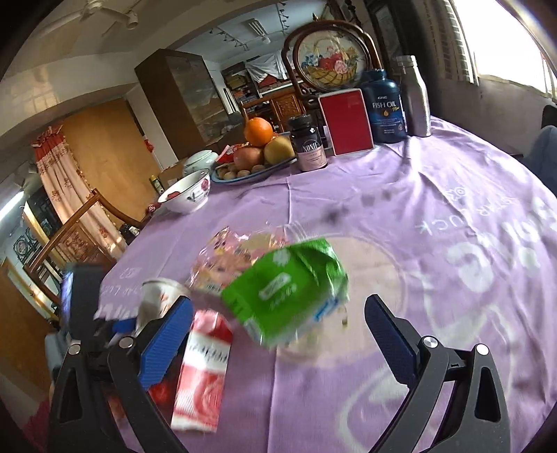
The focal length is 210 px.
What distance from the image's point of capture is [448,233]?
0.19 m

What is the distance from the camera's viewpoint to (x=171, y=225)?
0.48m

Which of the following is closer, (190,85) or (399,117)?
(399,117)

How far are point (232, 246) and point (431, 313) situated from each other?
7.93 inches

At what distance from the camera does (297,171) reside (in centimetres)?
44.7

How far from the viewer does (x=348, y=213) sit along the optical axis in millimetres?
280

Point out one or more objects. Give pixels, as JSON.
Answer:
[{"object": "clear pink flowered wrapper", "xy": [237, 250]}]

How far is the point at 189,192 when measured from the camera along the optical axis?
17.56 inches

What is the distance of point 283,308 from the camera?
0.441 feet

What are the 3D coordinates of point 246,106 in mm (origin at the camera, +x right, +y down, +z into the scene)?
(-205, -810, 1131)

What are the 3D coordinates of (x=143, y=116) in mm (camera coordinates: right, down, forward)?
(-1622, -1440, 1864)

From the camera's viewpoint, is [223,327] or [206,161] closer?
[223,327]

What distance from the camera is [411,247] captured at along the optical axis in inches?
7.93

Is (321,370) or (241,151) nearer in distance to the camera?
(321,370)

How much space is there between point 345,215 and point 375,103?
31.2 cm

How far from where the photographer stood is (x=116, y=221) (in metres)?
1.63

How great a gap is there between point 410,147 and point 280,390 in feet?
1.57

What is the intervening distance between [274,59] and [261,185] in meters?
5.16
